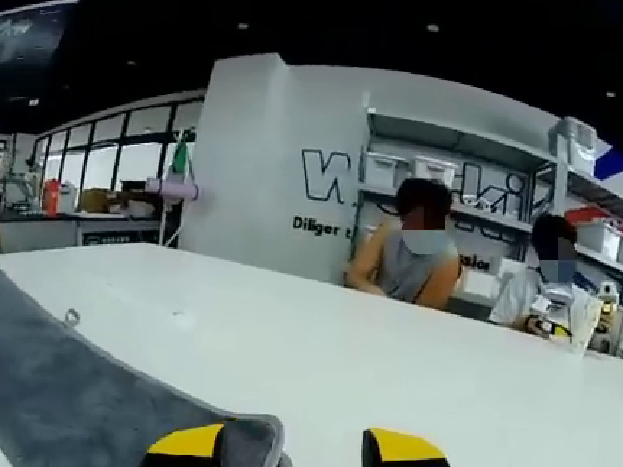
- Hey, which is nearer the camera, point (223,252) or point (496,226)? Answer in JSON.
- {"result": "point (496,226)"}
- Camera distance of point (234,171), in m? Answer in JSON.
- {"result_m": 2.80}
- How far from the camera would you say point (230,239) is, in m? Answer in JSON.
- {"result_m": 2.77}
- How much distance separates the camera from point (191,448), in m? Answer in JSON.
- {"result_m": 0.07}
- Point (230,239) is how far from point (223,252), in m? Answer in JSON.
- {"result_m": 0.14}
